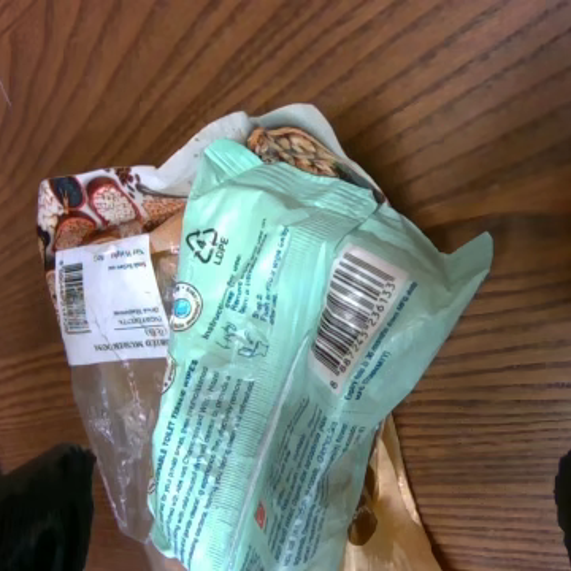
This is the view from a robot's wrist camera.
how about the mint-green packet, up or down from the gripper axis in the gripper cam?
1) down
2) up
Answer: 2
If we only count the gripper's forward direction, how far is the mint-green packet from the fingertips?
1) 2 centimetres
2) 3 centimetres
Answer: 2
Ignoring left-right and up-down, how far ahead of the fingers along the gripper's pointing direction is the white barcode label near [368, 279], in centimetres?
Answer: 3 centimetres
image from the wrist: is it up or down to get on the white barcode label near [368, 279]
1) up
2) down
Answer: 1
